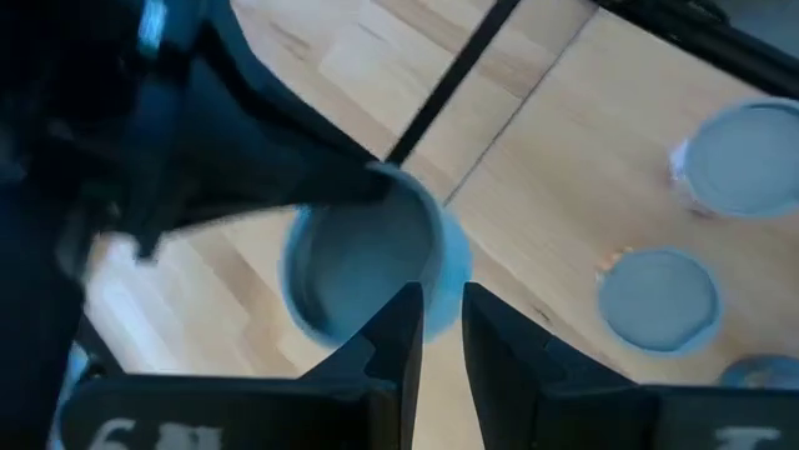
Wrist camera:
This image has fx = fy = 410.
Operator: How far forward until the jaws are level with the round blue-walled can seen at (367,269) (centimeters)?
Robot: around 3.6 cm
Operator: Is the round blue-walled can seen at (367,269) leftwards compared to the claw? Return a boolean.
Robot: true
